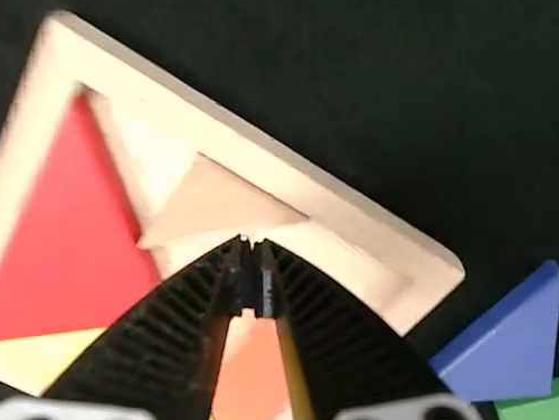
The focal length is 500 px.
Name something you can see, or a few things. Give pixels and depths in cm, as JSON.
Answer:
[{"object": "blue triangle", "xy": [508, 341], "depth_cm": 14.7}, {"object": "pale triangle", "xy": [214, 211], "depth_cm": 14.0}, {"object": "wooden tray", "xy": [269, 146], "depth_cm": 12.9}, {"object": "red triangle", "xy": [58, 227], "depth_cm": 14.4}]

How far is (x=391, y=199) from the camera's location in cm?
13.7

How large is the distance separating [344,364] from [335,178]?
58 mm

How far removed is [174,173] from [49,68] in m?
0.039

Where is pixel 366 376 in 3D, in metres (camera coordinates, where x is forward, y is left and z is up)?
(0.087, -0.015, -0.028)

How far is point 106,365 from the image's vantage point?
0.089 meters

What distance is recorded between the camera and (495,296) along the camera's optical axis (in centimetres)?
15.1

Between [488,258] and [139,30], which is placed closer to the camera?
[139,30]

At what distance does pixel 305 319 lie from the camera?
0.101 metres

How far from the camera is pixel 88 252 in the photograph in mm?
147

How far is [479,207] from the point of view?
0.136 m

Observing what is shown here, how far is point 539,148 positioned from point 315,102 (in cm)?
5.9

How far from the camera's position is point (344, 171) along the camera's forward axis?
0.440ft

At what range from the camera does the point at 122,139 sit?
0.134 metres

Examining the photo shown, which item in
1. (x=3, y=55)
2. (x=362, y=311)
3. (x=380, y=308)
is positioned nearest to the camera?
(x=362, y=311)

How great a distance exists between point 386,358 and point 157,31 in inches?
3.52

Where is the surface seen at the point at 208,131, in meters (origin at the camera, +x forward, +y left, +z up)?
(0.127, 0.018, 0.020)

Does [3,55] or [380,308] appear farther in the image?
[380,308]
